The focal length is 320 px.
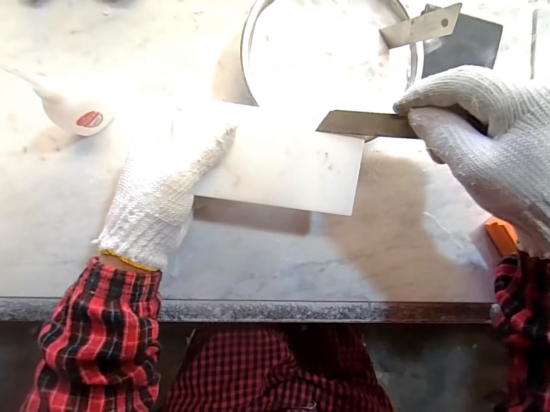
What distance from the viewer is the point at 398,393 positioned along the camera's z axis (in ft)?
3.435

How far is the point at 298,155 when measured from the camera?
25.5cm

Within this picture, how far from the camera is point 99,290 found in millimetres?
220

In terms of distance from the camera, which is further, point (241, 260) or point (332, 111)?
point (241, 260)

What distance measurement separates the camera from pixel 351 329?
47.7 centimetres

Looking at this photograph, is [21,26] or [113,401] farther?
[21,26]

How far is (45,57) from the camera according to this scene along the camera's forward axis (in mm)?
304

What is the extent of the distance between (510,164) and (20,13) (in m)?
0.421

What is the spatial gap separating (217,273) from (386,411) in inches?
13.32

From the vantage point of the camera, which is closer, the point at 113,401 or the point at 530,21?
the point at 113,401

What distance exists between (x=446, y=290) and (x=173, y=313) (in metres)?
0.279

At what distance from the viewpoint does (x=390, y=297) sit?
12.52 inches

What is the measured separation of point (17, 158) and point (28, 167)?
0.013 metres

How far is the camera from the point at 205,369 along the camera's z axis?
1.413 feet

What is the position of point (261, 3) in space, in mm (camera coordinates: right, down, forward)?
(-11, -164, 266)

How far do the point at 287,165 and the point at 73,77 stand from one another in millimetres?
217

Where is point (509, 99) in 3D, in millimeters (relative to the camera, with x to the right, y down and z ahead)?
(136, -61, 186)

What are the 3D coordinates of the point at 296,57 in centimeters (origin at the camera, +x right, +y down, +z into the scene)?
(1.8, -12.3, 26.9)

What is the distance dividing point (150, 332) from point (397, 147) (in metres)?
0.278

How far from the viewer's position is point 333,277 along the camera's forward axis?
12.37 inches

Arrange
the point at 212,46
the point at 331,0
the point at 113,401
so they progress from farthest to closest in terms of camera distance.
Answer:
the point at 212,46
the point at 331,0
the point at 113,401

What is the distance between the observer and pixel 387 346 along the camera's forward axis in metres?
1.063

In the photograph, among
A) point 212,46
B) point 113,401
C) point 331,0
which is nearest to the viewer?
point 113,401
